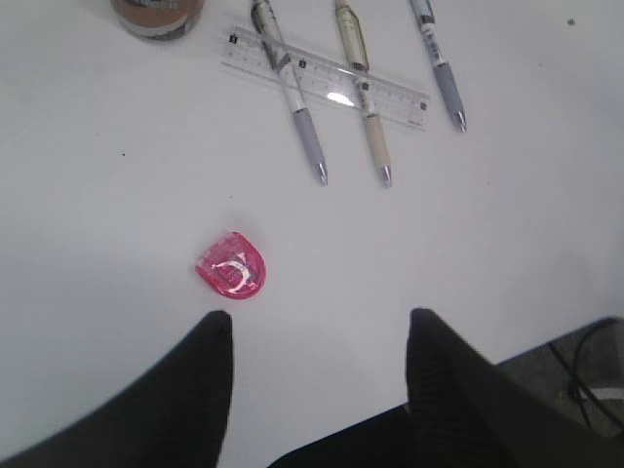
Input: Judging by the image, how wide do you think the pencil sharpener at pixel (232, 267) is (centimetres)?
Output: 4.1 centimetres
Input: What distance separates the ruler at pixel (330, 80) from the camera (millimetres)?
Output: 352 millimetres
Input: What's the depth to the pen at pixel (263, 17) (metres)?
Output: 0.336 metres
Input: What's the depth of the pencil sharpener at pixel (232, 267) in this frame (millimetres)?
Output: 306 millimetres
